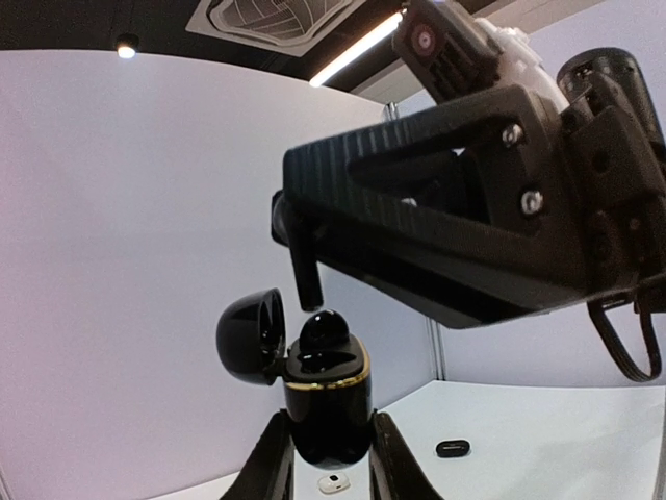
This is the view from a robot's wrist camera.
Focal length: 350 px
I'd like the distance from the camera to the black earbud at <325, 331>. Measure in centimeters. 8.8cm
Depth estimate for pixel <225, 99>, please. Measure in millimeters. 768mm
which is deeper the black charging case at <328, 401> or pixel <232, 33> pixel <232, 33>
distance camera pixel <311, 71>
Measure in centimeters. 294.4cm
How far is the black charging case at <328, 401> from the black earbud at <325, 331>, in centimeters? 1.8cm
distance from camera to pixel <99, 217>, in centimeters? 56.5cm
